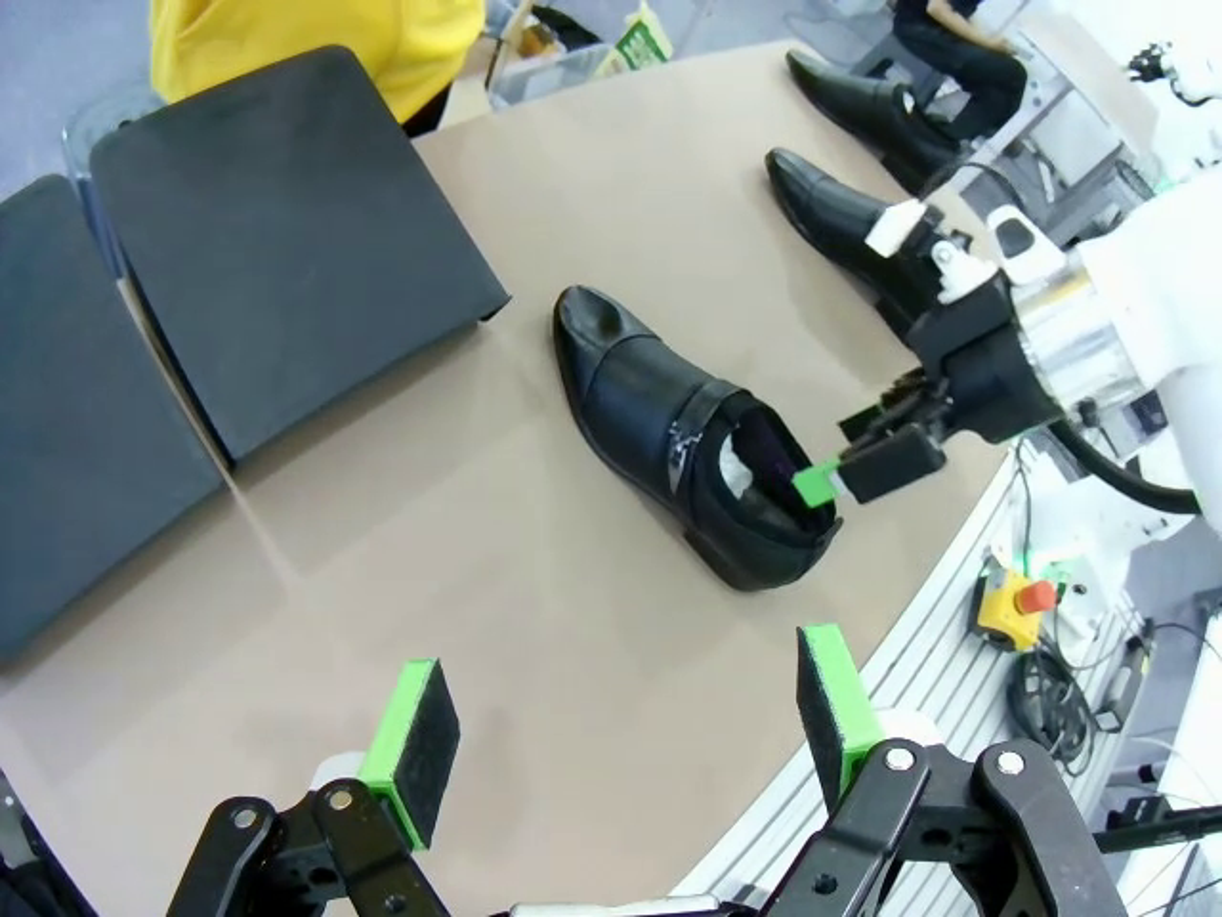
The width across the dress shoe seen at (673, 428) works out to 9.8 cm.
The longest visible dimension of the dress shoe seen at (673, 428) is 26.5 cm.
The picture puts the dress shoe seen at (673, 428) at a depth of 46.3 cm.
